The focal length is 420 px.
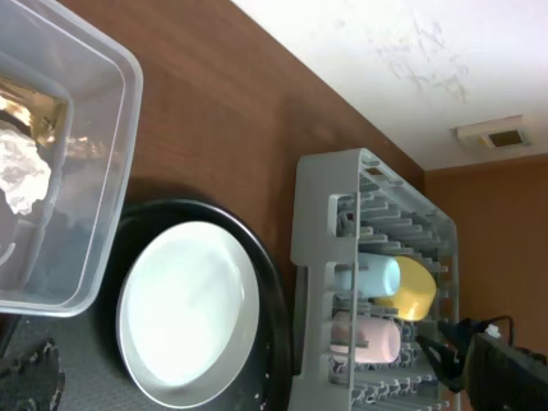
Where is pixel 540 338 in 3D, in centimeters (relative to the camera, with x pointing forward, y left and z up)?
(88.2, -56.9, -28.5)

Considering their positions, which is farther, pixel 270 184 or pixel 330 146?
pixel 330 146

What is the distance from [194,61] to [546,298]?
87.5 cm

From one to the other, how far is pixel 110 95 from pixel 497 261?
950 mm

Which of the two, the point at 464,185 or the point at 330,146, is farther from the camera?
the point at 464,185

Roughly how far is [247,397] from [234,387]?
0.089ft

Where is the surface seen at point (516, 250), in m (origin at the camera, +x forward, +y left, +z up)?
(0.952, -0.556, -0.104)

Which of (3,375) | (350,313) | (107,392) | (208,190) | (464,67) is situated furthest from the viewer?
(464,67)

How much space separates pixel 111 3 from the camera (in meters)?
0.410

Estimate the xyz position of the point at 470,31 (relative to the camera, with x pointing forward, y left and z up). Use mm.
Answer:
(588, -277, 245)

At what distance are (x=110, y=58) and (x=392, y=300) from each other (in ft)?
1.819

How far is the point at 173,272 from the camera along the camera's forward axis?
0.429m

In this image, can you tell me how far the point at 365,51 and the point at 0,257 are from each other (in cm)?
56.3

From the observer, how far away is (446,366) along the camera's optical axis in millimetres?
696

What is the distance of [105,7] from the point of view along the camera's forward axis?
404 millimetres

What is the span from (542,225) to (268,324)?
0.735 m

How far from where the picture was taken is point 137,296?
1.293 ft

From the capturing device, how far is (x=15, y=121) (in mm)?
299

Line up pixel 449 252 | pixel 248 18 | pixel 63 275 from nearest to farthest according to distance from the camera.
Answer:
pixel 63 275
pixel 248 18
pixel 449 252

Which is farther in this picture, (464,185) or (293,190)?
(464,185)

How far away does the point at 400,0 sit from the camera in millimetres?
542

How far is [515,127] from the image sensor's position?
0.831 m

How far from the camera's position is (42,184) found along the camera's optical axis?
31.7 cm
